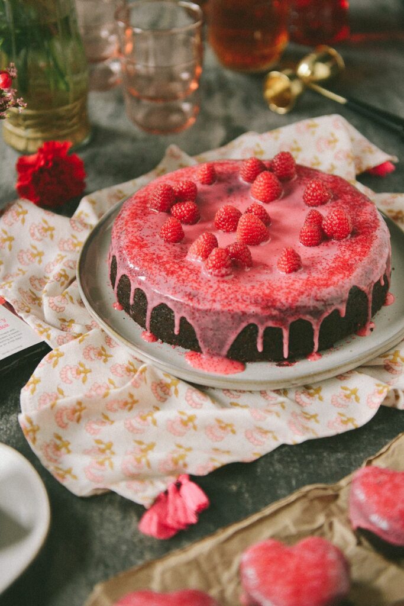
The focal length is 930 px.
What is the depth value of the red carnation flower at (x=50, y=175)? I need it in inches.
32.2 inches
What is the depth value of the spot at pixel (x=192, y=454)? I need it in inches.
24.7 inches
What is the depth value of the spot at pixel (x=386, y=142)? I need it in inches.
37.3 inches
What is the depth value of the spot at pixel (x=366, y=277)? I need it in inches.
26.7 inches
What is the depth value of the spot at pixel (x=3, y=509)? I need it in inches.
23.3 inches
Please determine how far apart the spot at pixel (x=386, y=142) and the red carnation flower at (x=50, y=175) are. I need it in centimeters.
34.9 centimeters
